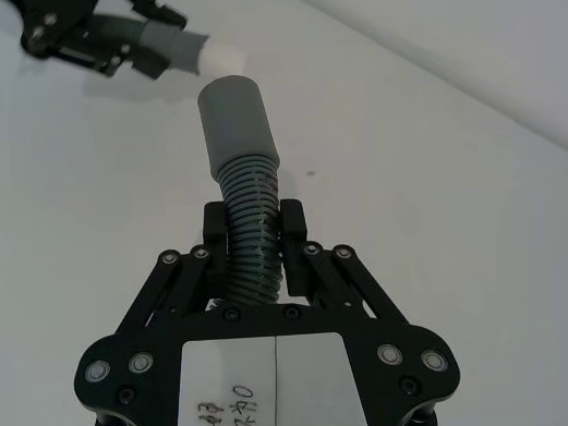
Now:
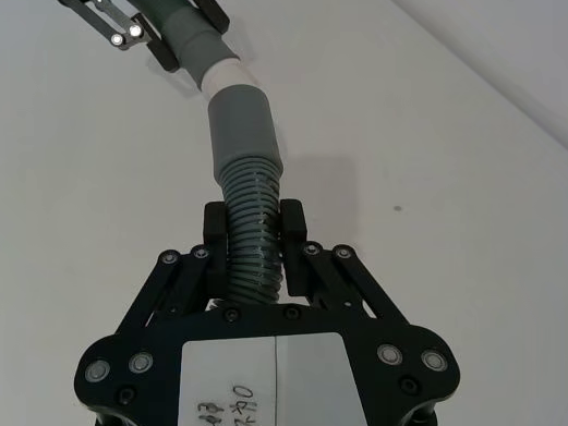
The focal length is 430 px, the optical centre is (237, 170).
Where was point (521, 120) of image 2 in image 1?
[403, 69]
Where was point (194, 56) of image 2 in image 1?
moved
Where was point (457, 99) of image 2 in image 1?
[341, 59]
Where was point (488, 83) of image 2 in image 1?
[367, 41]
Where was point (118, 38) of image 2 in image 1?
moved
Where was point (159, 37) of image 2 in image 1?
moved
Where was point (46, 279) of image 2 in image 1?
out of view
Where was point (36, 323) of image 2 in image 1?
out of view
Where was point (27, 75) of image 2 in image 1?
out of view
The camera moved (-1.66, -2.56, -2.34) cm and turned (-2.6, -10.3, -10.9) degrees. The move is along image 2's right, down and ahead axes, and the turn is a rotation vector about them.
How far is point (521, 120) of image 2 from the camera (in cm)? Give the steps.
Same point in image 1: (403, 69)
Lens distortion: small
Corrected for the turn = (403, 69) rotated by (2.6, 10.3, 10.9) degrees = (522, 82)
Parallax in y = 82 - 120 = -38 px
Pixels from centre = 82 - 170 = -88 px
Depth = (focal length * move down - pixels from centre * move ahead) / parallax = (430 * (-2.56) - (-88) * (-2.34)) / (-38) = (-1100.8 - 205.92) / (-38) = -1306.72 / (-38) = 34.4 cm
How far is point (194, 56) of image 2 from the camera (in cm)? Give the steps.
Same point in image 1: it moved, so can't triangulate
Depth by eye ~ 18.3 cm
